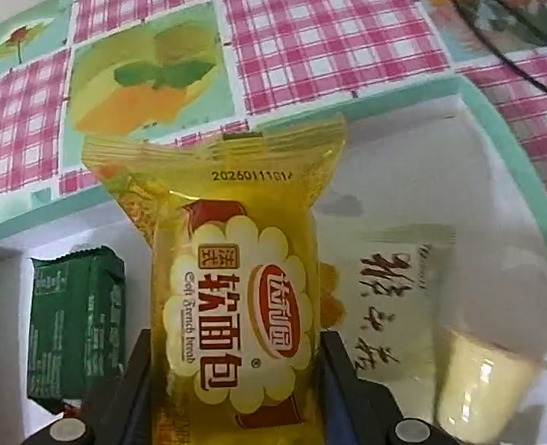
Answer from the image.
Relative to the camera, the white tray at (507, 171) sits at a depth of 19.8 centimetres.
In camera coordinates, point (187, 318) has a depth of 9.6 centimetres.
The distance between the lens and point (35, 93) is 30.3 centimetres.
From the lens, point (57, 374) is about 18.0 centimetres away.
